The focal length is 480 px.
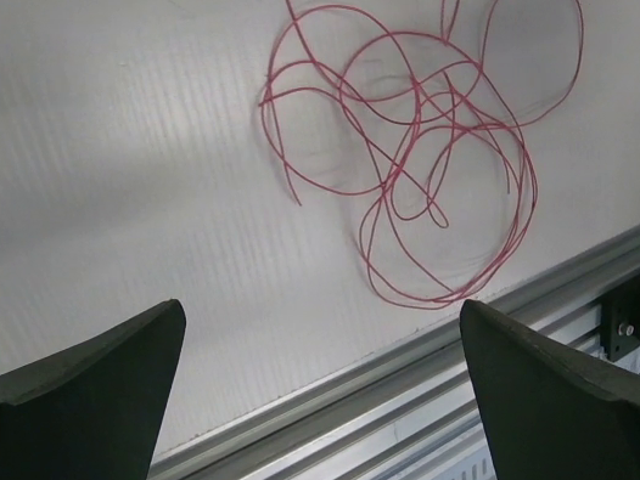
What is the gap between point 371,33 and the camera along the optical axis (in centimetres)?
25.2

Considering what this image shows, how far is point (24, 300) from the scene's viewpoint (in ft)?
0.672

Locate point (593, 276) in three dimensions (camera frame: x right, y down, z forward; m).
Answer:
(0.229, 0.031, 0.396)

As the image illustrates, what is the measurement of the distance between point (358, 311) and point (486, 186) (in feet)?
0.391

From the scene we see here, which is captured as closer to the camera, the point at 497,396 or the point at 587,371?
the point at 587,371

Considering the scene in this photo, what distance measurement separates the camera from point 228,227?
0.240 m

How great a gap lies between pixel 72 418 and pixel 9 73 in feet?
0.529

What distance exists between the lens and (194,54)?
21.5 centimetres

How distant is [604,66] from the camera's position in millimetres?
336

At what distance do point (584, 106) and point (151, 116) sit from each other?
295 millimetres

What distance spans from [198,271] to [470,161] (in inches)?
7.14

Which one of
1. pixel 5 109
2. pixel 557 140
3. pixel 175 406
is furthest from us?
pixel 557 140

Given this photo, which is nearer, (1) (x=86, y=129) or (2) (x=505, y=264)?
(1) (x=86, y=129)

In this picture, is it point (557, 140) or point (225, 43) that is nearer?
point (225, 43)

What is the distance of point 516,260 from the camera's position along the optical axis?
346mm

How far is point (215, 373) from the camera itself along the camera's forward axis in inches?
10.09

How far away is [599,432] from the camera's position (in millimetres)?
72

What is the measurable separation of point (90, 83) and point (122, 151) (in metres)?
0.030

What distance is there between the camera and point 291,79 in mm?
238

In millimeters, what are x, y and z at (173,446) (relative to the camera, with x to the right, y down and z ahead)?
(-82, 114, 255)

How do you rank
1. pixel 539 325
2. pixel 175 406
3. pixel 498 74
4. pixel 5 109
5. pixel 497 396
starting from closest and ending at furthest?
pixel 497 396, pixel 5 109, pixel 175 406, pixel 498 74, pixel 539 325

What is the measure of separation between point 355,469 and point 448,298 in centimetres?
13.5

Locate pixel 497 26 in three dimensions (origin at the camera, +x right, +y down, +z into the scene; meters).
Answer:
(0.105, -0.129, 0.287)
